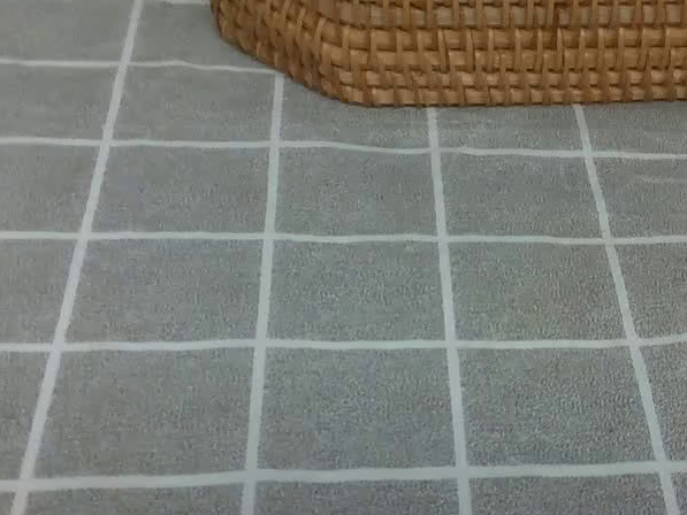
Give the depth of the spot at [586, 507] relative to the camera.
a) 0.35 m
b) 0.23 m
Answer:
b)
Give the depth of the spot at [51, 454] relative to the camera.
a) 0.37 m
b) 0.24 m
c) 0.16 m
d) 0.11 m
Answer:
b)
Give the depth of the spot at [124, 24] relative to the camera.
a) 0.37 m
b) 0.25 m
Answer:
a)
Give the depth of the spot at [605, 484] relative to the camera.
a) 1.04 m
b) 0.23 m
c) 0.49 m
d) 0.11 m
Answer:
b)
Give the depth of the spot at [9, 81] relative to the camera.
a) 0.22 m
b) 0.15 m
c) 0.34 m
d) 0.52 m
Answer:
c)
